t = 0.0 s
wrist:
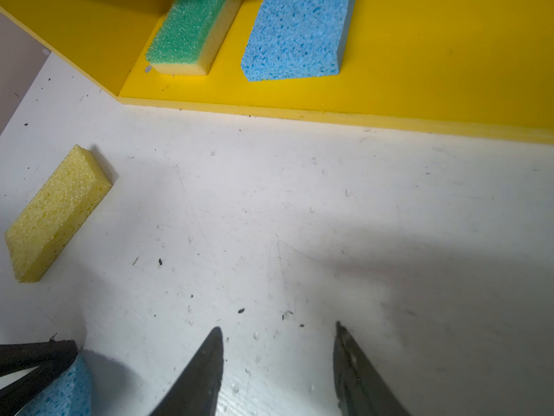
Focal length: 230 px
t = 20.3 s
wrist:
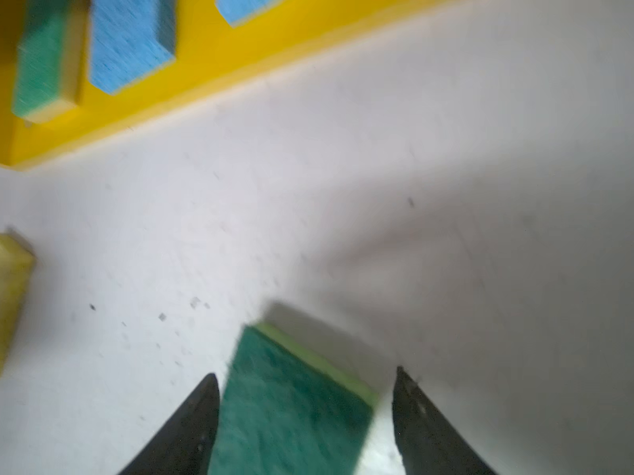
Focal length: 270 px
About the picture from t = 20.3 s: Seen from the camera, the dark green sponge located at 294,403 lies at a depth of twelve centimetres.
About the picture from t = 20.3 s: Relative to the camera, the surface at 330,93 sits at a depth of fifteen centimetres.
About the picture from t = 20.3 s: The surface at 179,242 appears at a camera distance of eighteen centimetres.
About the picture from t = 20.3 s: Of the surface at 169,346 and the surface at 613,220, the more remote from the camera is the surface at 169,346.
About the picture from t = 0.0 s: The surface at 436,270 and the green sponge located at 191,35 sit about twenty-five centimetres from each other.
